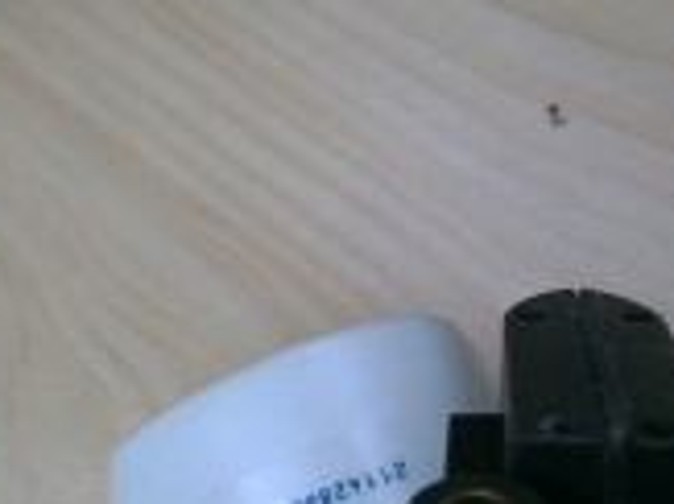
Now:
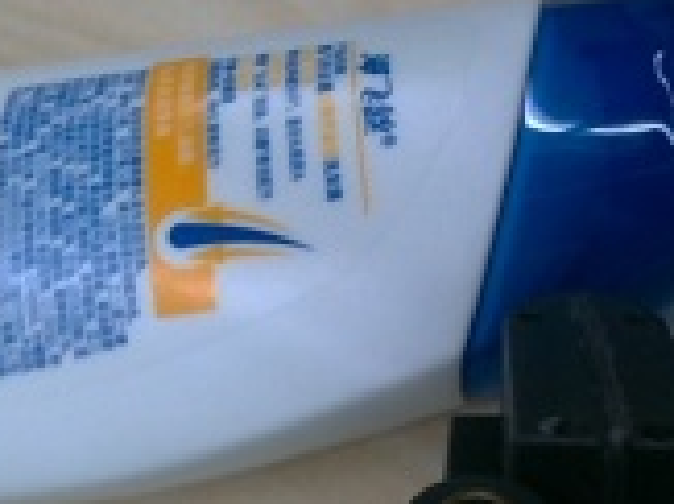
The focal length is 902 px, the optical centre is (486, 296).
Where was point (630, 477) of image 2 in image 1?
on the gripper
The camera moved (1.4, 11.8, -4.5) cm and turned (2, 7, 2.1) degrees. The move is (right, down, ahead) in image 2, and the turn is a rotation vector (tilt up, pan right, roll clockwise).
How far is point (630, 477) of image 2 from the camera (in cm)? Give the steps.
Same point in image 1: it moves with the camera, so can't triangulate
Estimated depth ≈ 7.5 cm
